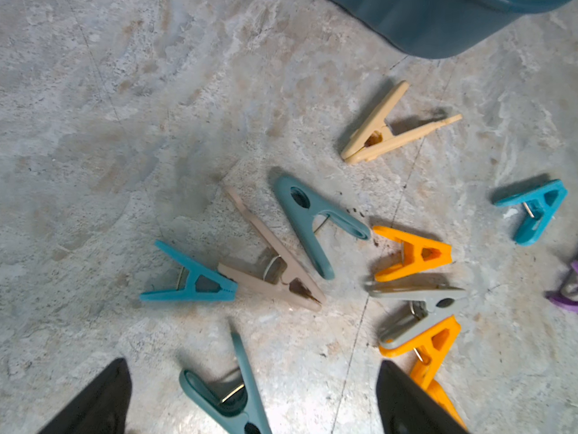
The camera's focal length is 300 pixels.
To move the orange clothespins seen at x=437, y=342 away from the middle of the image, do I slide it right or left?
right
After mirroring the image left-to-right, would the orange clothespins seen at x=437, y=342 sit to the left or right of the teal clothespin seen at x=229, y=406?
left
